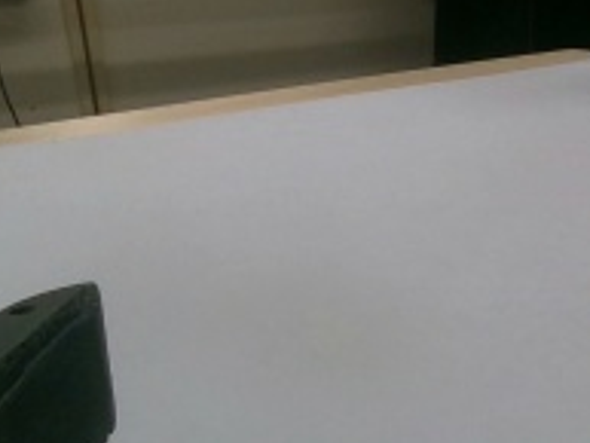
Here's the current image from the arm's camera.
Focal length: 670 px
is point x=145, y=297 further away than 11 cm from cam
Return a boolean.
True

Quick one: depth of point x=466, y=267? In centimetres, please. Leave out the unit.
29

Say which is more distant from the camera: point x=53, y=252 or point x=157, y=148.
point x=157, y=148

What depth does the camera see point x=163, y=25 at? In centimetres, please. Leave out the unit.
156

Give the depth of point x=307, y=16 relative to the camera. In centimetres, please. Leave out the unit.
172

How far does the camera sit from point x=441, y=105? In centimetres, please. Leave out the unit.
50

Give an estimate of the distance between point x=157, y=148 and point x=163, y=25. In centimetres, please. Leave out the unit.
123

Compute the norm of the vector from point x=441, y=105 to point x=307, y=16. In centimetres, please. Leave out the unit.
129

